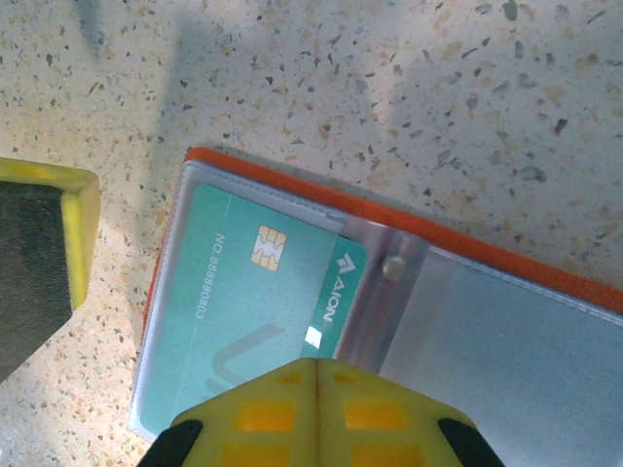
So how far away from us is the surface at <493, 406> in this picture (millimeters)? about 96 millimeters
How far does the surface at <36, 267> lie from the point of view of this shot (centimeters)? about 8.4 centimeters
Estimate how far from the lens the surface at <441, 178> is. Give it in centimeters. about 9.7 centimeters
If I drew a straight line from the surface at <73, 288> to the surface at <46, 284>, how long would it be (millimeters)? about 8 millimeters
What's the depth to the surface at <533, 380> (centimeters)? about 9.2 centimeters
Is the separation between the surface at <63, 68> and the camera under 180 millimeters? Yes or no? yes
